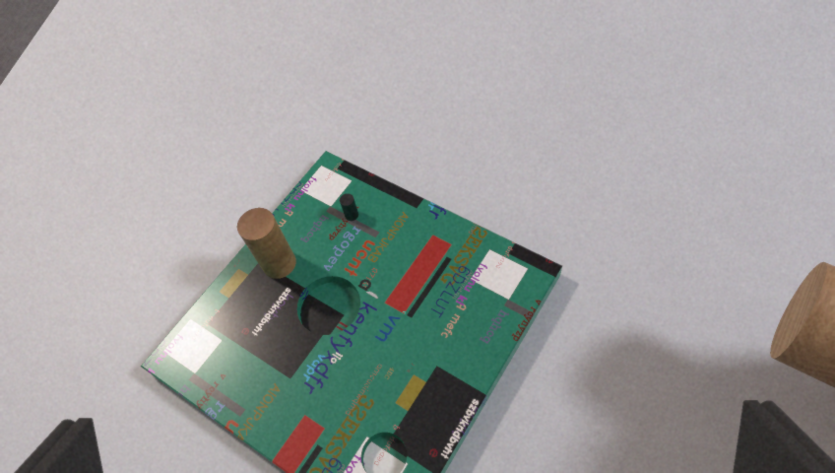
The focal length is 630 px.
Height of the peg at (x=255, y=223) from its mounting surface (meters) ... 0.027
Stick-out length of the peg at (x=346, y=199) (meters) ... 0.010
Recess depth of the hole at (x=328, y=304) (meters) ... 0.005
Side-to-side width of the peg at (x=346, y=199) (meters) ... 0.005
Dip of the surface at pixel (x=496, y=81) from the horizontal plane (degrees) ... 0
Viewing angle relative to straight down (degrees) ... 31
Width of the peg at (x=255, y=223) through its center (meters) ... 0.012
